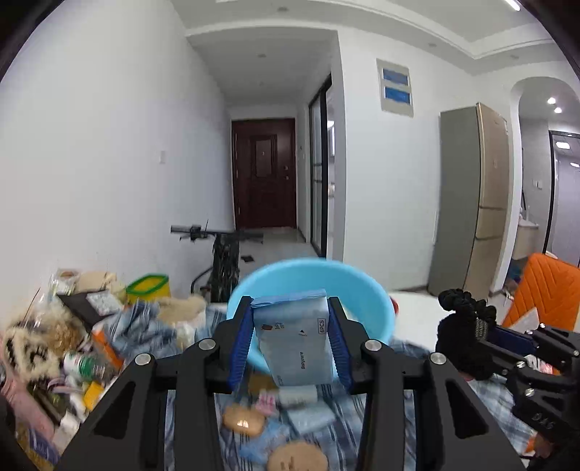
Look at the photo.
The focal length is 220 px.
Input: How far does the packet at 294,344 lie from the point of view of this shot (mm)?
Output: 120 mm
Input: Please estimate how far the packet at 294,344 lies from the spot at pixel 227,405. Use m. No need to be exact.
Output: 0.28 m
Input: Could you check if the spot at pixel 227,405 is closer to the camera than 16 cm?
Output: Nope
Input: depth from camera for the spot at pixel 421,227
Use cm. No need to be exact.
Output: 175 cm
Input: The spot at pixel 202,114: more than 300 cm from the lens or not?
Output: Nope
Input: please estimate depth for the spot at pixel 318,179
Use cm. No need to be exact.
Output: 289 cm
